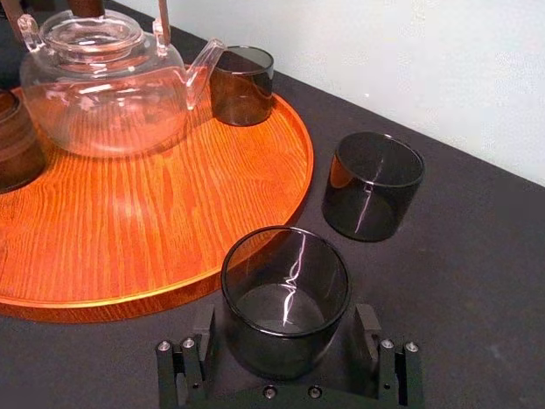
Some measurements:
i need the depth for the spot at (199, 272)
Roughly 9.1 inches.

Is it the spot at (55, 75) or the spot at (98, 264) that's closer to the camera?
The spot at (98, 264), by the look of it.

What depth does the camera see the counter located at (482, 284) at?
I'd estimate 9.5 inches.

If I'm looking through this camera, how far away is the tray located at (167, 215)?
10.6 inches, roughly.

